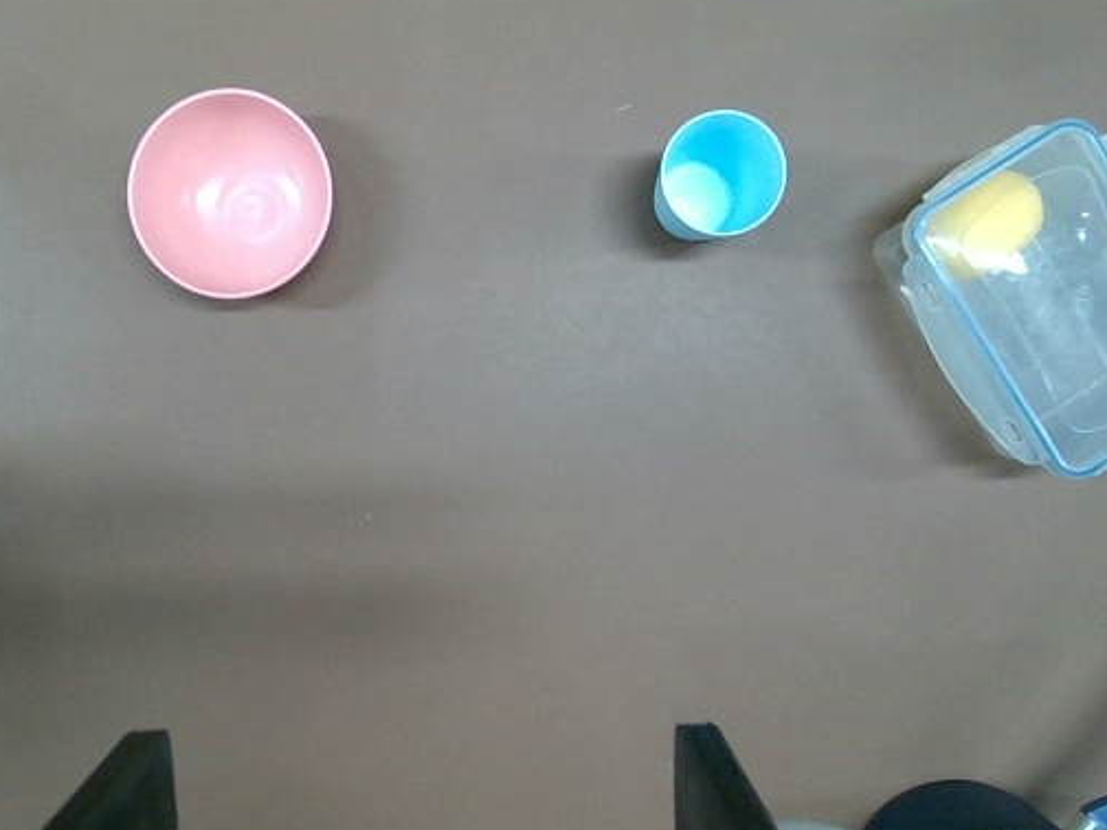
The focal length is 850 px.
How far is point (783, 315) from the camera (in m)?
0.597
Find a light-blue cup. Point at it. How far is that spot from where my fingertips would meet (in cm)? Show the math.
Where the fingertips would meet: at (428, 736), depth ~ 16.4 cm
Light-blue cup: at (721, 183), depth ~ 58.3 cm
Forward = object depth - fingertip depth = 58.3 - 16.4 = 41.9 cm
Right of the fingertips ~ 17.4 cm
Down from the fingertips ~ -22.8 cm
Straight-line distance = sqrt(forward**2 + right**2 + down**2) = sqrt(41.9**2 + 17.4**2 + (-22.8)**2) = 50.8 cm
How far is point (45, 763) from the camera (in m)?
0.627
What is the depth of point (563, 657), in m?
0.614
